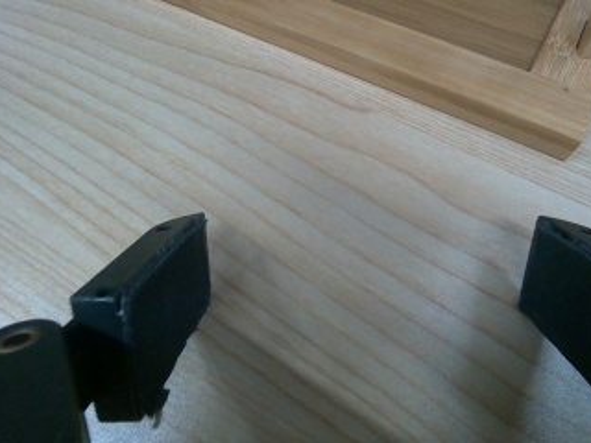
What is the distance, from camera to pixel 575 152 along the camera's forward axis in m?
0.116

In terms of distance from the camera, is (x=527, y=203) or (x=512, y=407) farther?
(x=527, y=203)

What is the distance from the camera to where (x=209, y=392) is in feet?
0.307

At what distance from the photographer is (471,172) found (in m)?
0.115

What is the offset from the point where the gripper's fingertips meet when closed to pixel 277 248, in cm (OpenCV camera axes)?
(-2.2, 0.1, -0.3)

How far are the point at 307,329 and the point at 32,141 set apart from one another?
0.106 m

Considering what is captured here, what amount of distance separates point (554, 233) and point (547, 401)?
0.041m

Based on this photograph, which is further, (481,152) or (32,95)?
(32,95)

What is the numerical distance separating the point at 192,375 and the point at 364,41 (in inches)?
4.37

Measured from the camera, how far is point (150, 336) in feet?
0.224

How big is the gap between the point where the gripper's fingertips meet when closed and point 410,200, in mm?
20

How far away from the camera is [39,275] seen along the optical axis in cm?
11.0

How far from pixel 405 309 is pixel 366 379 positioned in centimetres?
1.9

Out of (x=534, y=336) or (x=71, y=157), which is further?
(x=71, y=157)

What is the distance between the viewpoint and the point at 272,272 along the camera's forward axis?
10.6 centimetres

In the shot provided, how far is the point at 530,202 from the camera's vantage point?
0.109 meters

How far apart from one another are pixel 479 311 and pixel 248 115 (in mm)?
90

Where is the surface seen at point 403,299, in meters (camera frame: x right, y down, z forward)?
(0.027, 0.020, 0.100)

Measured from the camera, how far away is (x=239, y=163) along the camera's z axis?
0.402 feet

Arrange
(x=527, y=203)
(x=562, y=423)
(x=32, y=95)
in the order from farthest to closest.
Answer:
(x=32, y=95) > (x=527, y=203) > (x=562, y=423)

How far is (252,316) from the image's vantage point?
10.1 centimetres

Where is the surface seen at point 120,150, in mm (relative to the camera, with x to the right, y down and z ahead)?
(-53, -22, 128)

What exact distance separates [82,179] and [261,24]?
0.257ft

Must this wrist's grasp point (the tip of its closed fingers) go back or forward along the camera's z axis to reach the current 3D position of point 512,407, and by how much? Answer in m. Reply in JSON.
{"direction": "back", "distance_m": 0.025}

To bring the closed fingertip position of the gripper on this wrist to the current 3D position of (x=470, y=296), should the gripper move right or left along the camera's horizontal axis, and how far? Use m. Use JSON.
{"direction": "right", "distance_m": 0.027}

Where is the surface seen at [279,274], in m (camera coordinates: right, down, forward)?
(-0.004, 0.014, 0.105)

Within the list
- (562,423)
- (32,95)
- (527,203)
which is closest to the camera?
(562,423)
